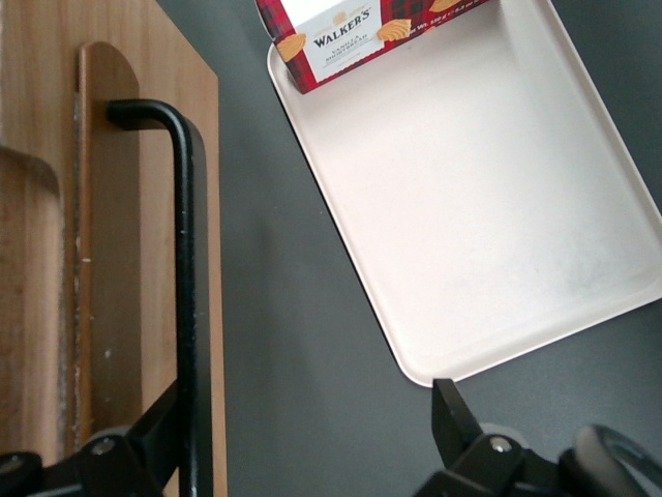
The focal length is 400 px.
| real distance point 35,172 to the handle near 185,259 | 54 mm |
| nearest to cam (point 140,398|point 17,420) | point 17,420 |
| the handle near 185,259 camera depth | 129 mm |
| nearer to lens (point 189,132 / point 455,315) | point 189,132 |
| point-to-point distance point 17,420–point 330,128 | 342 mm |
